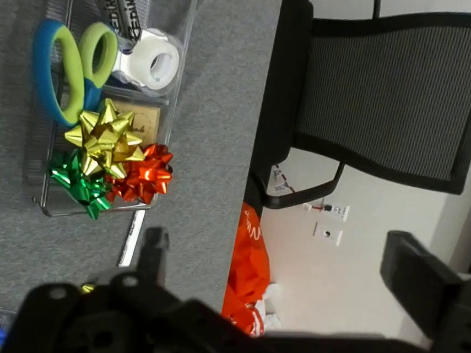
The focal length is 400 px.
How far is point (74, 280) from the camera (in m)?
0.449
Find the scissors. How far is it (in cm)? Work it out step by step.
Position in the image: (87, 66)
Edges: (71, 126), (75, 41)
Size in the image = sqrt((75 - 71)**2 + (126 - 41)**2) = 85 px
True size ~ 6.2 cm
Depth = focal length * true size / size in the image = 400 * 6.2 / 85 = 29.2 cm
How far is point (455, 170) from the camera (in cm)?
101.3
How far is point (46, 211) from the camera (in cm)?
32.2
